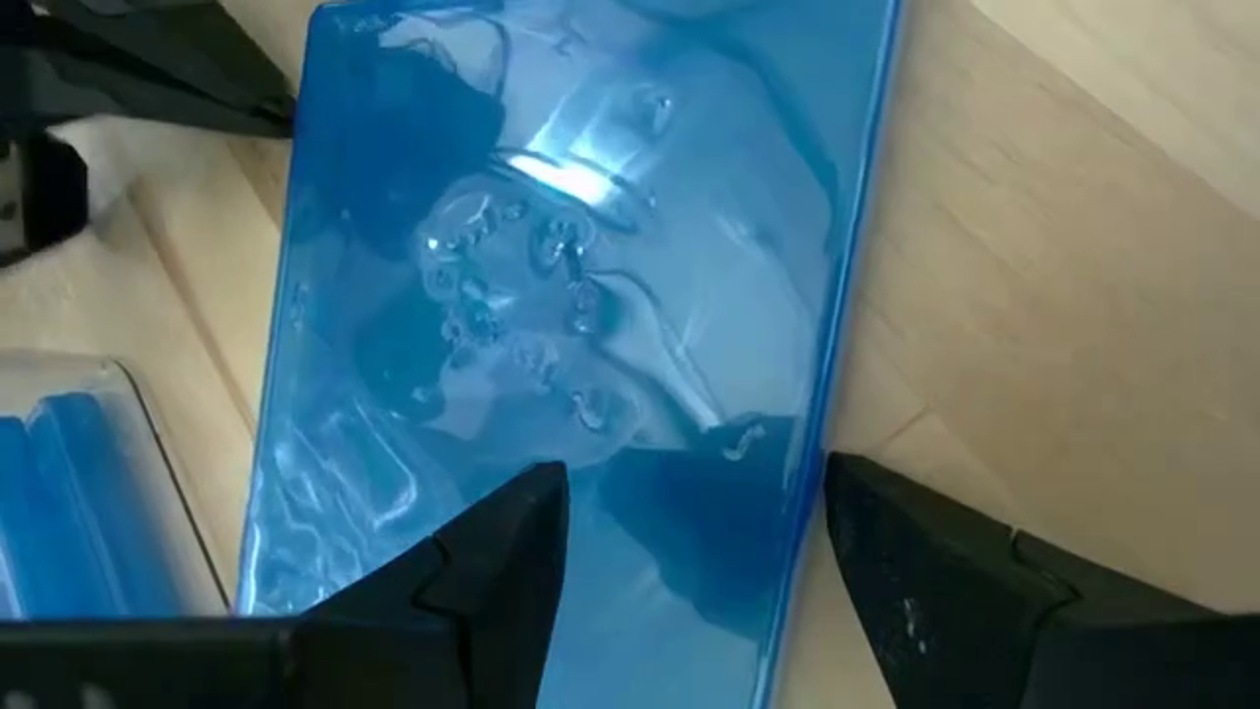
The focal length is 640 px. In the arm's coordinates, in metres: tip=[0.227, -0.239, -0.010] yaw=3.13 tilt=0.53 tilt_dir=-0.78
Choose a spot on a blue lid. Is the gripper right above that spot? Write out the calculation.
Blue lid: pixel (579, 180)
Spot straight below the gripper: (701, 469)
Offset right in the image: about -0.023 m
Offset up in the image: about 0.054 m
Image right, in the arm's axes = (cos(yaw), sin(yaw)) = (cos(3.13), sin(3.13)) = (-1.000, 0.012)
Image up, in the arm's axes = (-sin(yaw), cos(yaw)) = (-0.012, -1.000)
Move = offset right * image right + offset up * image up = -0.023 * (-1.000, 0.012) + 0.054 * (-0.012, -1.000) = (0.022, -0.054) m
Goal = tip + move = (0.227, -0.239) + (0.022, -0.054) = (0.249, -0.293) m
Length of the move = sqrt(0.022^2 + (-0.054)^2) = 0.058 m
Lined up (within 0.02 m)? 0.058 >= 0.02, so no
